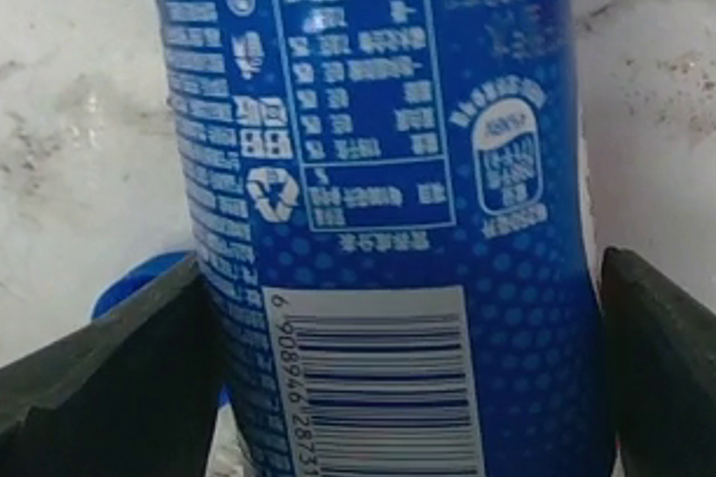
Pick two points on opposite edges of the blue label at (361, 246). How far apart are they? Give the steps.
Actual span: about 5.1 cm
Endpoints: (202, 264), (578, 222)
Span in pixels = sqrt((578 - 202)^2 + (264 - 222)^2) = 378 px
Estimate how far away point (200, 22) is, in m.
0.113
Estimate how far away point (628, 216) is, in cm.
16.1
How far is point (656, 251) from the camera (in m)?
0.162
